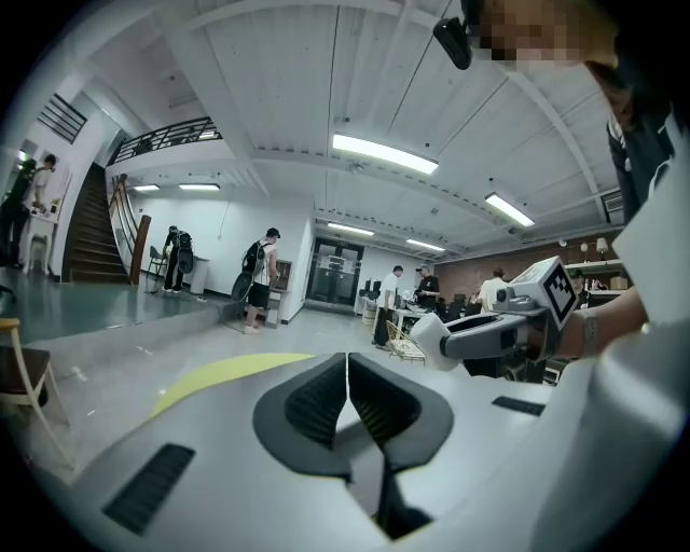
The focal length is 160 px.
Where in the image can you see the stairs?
[95,239]

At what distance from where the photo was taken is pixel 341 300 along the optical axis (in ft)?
15.82

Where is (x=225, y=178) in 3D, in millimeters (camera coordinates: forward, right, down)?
(2888, -2696, -2206)

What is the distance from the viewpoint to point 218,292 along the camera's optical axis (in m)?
3.03

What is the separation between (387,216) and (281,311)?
3.29m

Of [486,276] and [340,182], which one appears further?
[486,276]

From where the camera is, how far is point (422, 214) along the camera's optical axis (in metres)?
3.37

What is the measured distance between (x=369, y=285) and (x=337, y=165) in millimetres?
3262

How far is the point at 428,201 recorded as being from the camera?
2822 millimetres

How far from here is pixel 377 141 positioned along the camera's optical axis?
1391mm

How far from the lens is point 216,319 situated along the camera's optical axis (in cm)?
219.1

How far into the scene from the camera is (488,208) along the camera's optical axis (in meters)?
2.43

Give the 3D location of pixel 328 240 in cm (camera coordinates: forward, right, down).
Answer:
(485.5, -50.1, -104.8)

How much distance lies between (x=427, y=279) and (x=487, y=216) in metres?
1.84

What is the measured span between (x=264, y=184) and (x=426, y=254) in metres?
4.80

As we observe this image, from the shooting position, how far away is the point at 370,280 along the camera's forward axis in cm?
471.3
